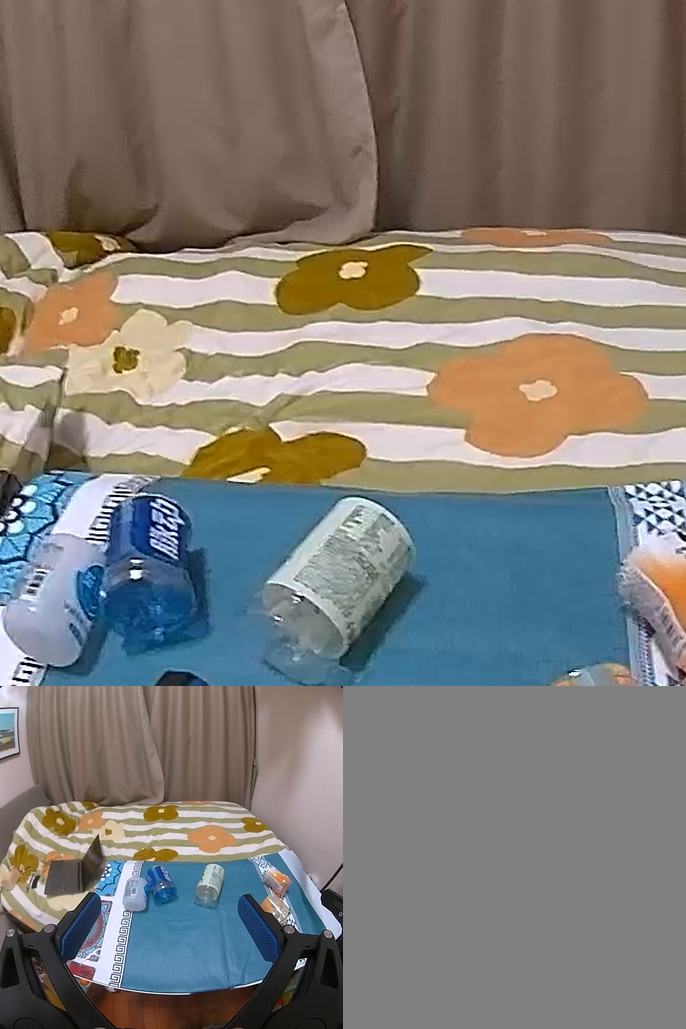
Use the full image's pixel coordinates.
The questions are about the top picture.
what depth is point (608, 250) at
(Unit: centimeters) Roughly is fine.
Roughly 127 centimeters.

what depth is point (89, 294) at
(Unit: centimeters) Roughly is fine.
Roughly 140 centimeters.

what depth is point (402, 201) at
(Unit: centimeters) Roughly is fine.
Roughly 158 centimeters.

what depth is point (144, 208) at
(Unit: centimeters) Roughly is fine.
Roughly 171 centimeters.

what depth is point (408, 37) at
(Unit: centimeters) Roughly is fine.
Roughly 141 centimeters.

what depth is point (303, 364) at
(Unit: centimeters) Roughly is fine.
Roughly 108 centimeters.

